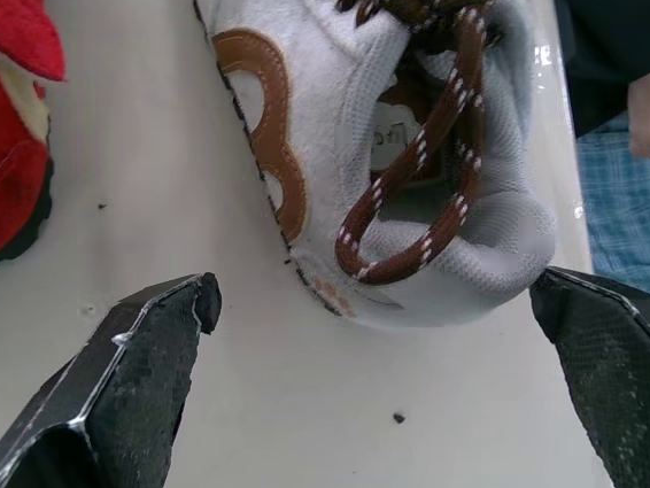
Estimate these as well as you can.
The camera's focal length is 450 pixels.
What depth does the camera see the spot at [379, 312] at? 4.0 inches
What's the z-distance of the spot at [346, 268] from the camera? 3.5 inches
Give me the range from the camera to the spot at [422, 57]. 3.6 inches
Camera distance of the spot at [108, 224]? 4.9 inches
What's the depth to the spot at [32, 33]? 3.8 inches
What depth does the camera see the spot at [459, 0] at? 3.2 inches
